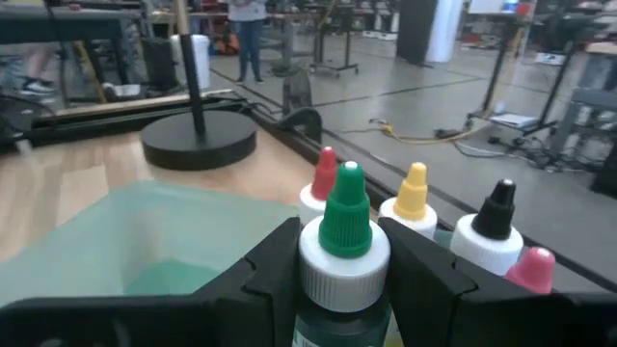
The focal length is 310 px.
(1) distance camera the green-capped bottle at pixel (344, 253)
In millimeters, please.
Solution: 84
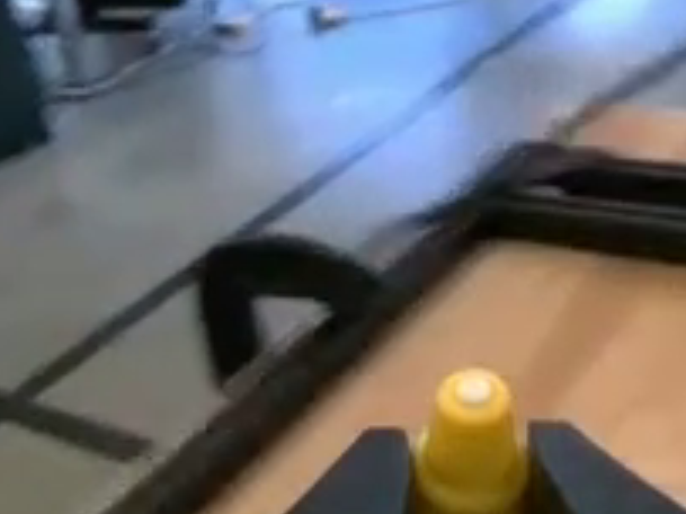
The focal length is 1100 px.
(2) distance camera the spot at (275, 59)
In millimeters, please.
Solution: 3754
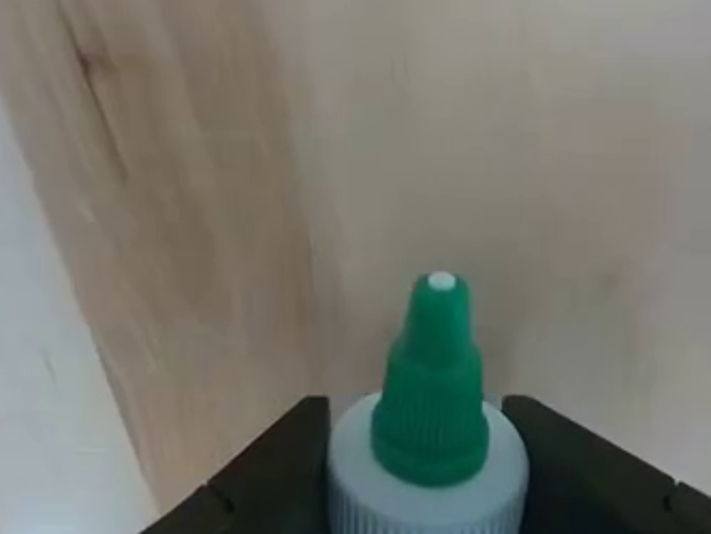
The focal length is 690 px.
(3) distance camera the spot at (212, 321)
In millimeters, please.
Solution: 111
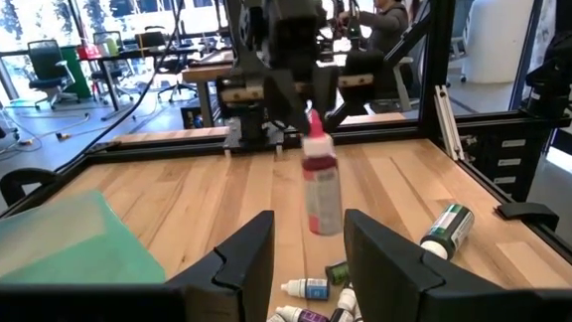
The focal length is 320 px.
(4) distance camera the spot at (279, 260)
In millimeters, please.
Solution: 372
